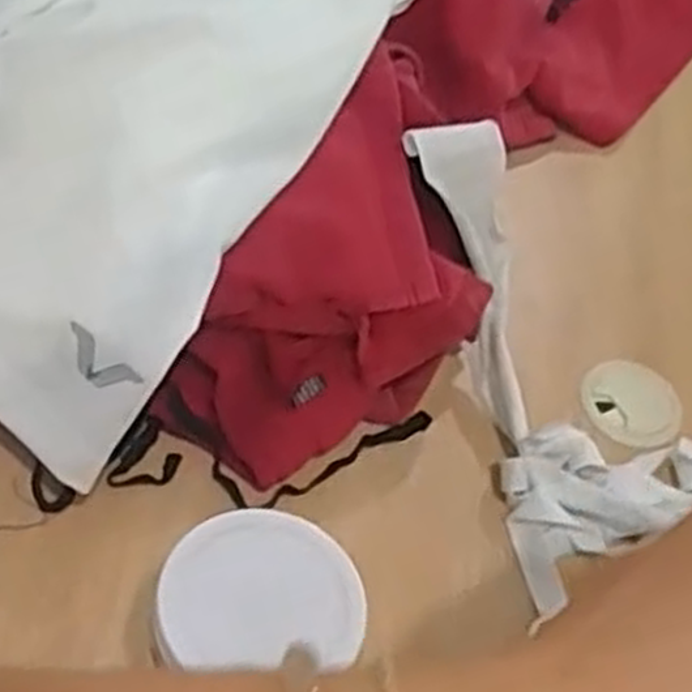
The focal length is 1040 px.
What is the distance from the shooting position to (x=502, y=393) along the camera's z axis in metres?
0.672

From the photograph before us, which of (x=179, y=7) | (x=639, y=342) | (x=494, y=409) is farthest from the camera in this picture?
(x=639, y=342)

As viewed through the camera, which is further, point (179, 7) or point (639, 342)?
point (639, 342)

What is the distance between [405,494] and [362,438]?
0.043m

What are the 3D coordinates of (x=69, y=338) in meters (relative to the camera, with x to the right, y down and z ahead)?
(-0.143, -0.004, 0.531)

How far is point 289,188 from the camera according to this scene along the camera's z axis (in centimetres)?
58.4

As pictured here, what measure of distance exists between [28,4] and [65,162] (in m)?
0.094

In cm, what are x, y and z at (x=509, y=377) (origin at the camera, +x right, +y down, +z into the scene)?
(10.0, 2.2, 67.2)

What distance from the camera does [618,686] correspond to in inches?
12.39

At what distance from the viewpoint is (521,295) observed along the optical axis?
29.29 inches

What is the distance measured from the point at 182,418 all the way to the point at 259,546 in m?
0.180

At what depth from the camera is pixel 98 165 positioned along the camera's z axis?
53.3cm

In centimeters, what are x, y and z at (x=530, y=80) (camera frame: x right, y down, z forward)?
(13.2, -19.3, 82.1)

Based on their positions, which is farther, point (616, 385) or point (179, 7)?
point (616, 385)

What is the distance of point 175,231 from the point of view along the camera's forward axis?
54.3 cm

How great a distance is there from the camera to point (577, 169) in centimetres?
83.5

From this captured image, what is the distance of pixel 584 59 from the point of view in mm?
881

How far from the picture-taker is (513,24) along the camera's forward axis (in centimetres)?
83.2

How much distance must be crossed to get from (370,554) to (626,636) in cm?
28.3

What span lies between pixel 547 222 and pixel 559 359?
117mm

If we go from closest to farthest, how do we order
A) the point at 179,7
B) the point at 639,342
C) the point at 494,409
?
the point at 179,7 → the point at 494,409 → the point at 639,342

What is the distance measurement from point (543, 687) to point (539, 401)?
39.7 cm
